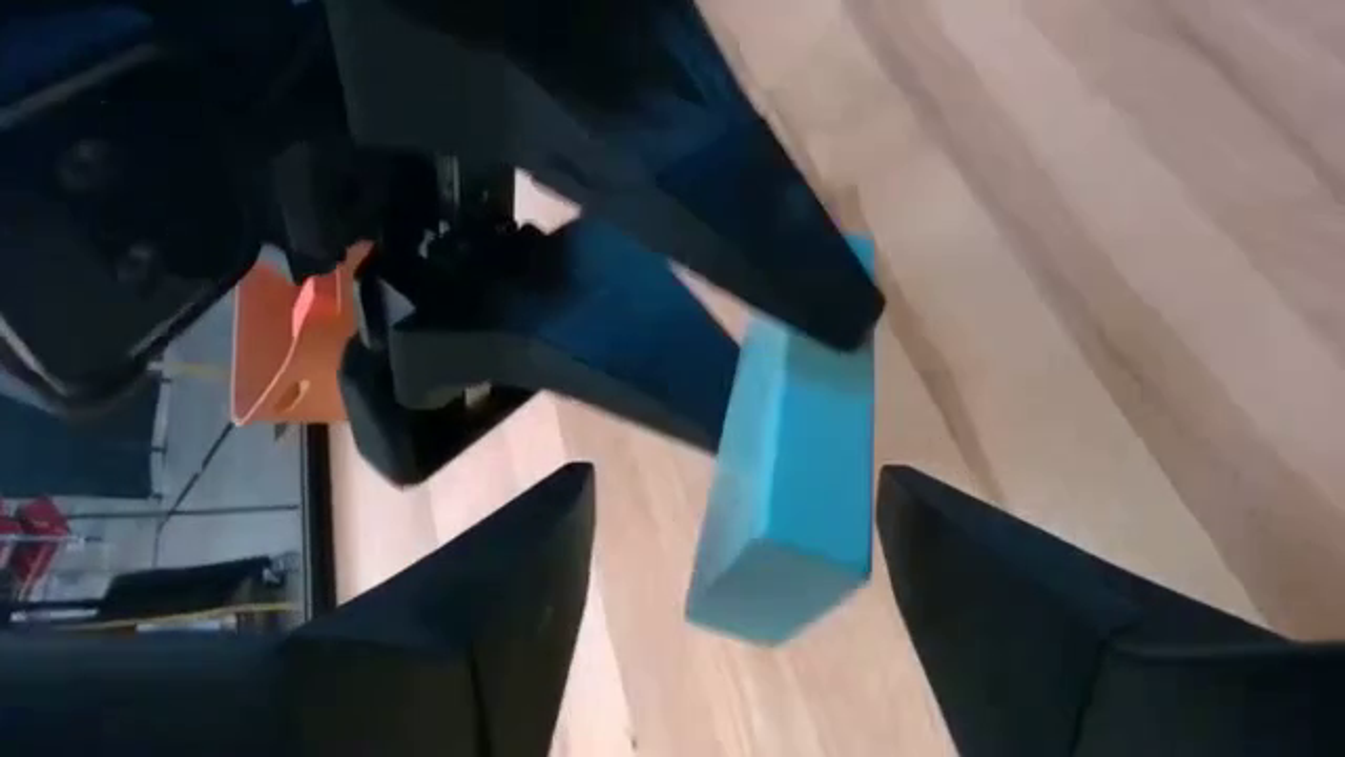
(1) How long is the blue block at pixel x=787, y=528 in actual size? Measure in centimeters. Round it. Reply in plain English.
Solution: The length of the blue block at pixel x=787, y=528 is about 4 cm.
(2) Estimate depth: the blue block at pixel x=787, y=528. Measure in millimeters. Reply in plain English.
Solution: The blue block at pixel x=787, y=528 has a depth from the camera of 73 mm.
